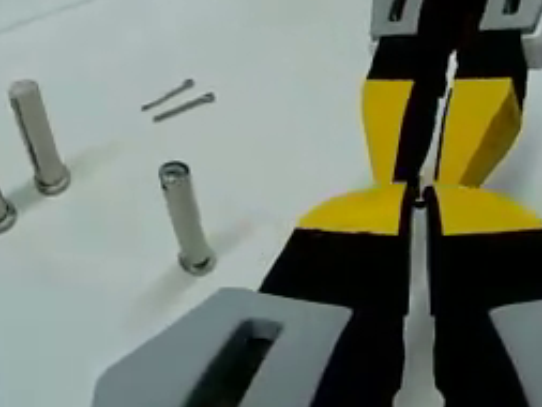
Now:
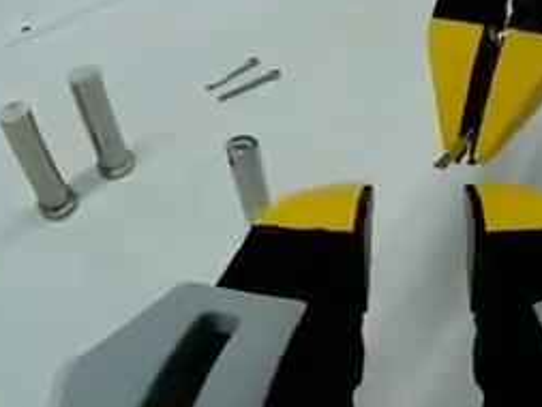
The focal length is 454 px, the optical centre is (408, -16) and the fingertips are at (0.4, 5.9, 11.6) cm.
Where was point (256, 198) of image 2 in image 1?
[189, 222]
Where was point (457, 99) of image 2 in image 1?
[389, 149]
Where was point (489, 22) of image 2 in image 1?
[420, 80]
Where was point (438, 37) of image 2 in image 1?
[371, 94]
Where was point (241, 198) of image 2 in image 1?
[172, 221]
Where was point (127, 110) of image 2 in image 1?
[64, 127]
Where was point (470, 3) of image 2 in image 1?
[401, 65]
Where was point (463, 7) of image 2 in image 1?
[395, 69]
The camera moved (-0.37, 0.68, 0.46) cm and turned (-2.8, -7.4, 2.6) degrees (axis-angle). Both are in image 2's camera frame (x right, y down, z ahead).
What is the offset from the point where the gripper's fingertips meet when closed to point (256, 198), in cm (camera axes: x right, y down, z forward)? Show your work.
Same point in image 1: (189, 222)
Lens distortion: too large to triangulate
Estimated depth: about 16.9 cm
Right of the camera: about -6.4 cm
Down from the camera: about 9.1 cm
Offset = (right, down, depth) - fingertips = (-6.4, 9.1, 16.9) - (0.4, 5.9, 11.6) = (-6.8, 3.2, 5.3) cm
Between the fingers? no
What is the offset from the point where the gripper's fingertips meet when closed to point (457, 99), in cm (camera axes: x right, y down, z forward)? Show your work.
Same point in image 1: (389, 149)
Lens distortion: too large to triangulate
Estimated depth: about 14.8 cm
Right of the camera: about 1.6 cm
Down from the camera: about 3.9 cm
Offset = (right, down, depth) - fingertips = (1.6, 3.9, 14.8) - (0.4, 5.9, 11.6) = (1.2, -2.0, 3.2) cm
Between the fingers? no
